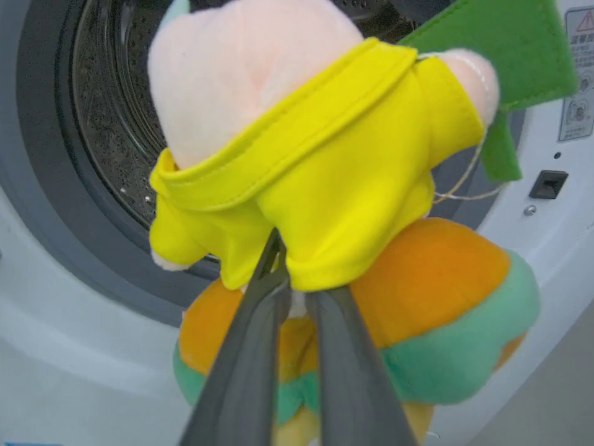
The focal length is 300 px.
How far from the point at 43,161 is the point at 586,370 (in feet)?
3.191

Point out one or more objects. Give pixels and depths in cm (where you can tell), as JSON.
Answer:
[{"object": "open drum", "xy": [116, 124], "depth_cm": 27.4}, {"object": "plush laundry", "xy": [345, 204]}]

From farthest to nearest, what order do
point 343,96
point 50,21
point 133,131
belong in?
1. point 133,131
2. point 50,21
3. point 343,96

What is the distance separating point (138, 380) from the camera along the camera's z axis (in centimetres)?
29.0

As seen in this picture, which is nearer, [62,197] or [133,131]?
[62,197]

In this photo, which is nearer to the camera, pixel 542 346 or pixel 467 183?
pixel 467 183

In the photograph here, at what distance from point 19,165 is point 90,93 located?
0.294 ft

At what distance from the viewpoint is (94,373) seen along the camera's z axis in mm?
274

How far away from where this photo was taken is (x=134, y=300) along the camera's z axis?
245mm

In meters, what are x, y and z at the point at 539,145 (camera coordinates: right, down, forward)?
(0.166, -0.053, 0.195)

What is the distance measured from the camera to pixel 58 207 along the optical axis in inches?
8.07

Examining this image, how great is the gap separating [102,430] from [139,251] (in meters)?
0.208

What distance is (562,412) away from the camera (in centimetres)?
54.2

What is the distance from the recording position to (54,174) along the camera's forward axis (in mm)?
204

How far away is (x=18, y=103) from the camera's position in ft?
0.540

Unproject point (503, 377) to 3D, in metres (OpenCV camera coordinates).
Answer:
(0.225, 0.170, 0.319)

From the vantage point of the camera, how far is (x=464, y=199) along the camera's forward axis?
213 millimetres
